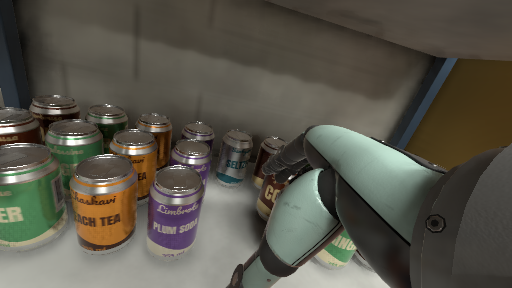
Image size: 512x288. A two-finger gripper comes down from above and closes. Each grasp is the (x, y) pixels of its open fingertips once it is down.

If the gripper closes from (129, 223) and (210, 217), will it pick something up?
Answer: No

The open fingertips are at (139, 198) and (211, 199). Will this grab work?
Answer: Yes

